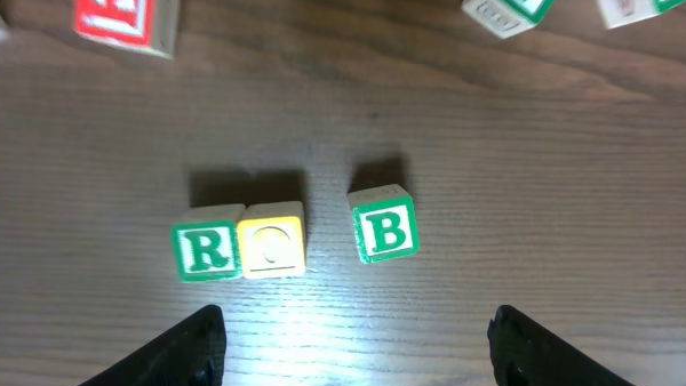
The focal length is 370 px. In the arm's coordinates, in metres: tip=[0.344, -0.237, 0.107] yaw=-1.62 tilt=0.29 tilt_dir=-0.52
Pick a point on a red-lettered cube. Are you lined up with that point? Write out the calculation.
Red-lettered cube: pixel (127, 19)
Going straight down, the gripper lands at: (326, 216)
Gap right in the image ≈ -0.082 m
Gap up in the image ≈ 0.092 m
Image right, in the arm's axes = (cos(yaw), sin(yaw)) = (cos(-1.62), sin(-1.62)) = (-0.049, -0.999)
Image up, in the arm's axes = (-sin(yaw), cos(yaw)) = (0.999, -0.049)
Move = gap right · image right + gap up · image up = -0.082 · (-0.049, -0.999) + 0.092 · (0.999, -0.049) = (0.096, 0.077) m
New position = tip + move = (0.344, -0.237) + (0.096, 0.077) = (0.440, -0.160) m
Distance to move = √(0.096² + 0.077²) = 0.123 m
Lined up (within 0.02 m)? 0.123 ≥ 0.02, so no
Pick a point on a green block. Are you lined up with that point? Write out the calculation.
Green block: pixel (381, 206)
Going straight down, the gripper lands at: (326, 216)
Gap right in the image ≈ 0.024 m
Gap up in the image ≈ 0.012 m
Image right, in the arm's axes = (cos(yaw), sin(yaw)) = (cos(-1.62), sin(-1.62)) = (-0.049, -0.999)
Image up, in the arm's axes = (-sin(yaw), cos(yaw)) = (0.999, -0.049)
Move = gap right · image right + gap up · image up = 0.024 · (-0.049, -0.999) + 0.012 · (0.999, -0.049) = (0.011, -0.025) m
New position = tip + move = (0.344, -0.237) + (0.011, -0.025) = (0.355, -0.262) m
Distance to move = √(0.011² + (-0.025)²) = 0.027 m
Lined up (within 0.02 m)? 0.027 ≥ 0.02, so no
